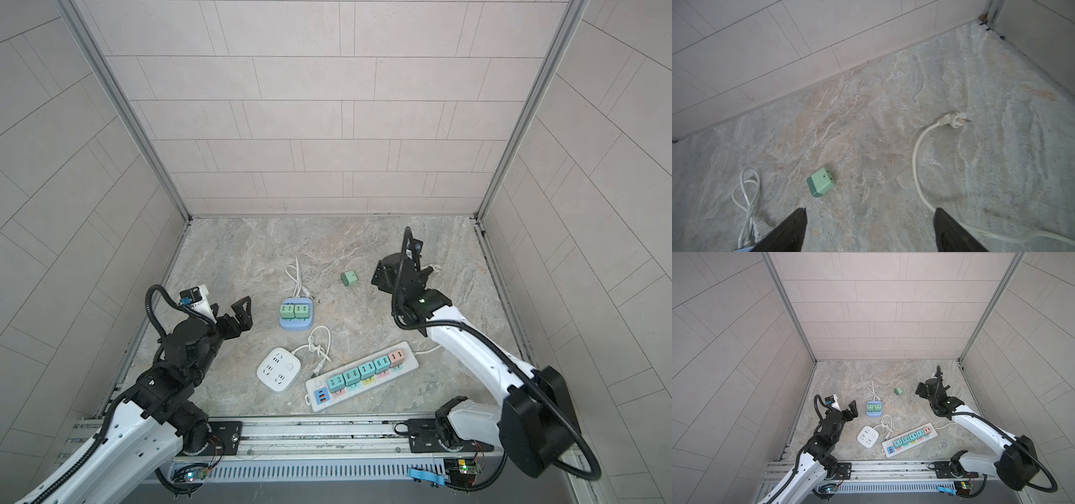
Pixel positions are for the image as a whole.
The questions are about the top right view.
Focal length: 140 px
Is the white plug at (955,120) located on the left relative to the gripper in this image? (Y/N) N
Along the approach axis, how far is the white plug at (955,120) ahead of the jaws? 193mm from the fingertips.
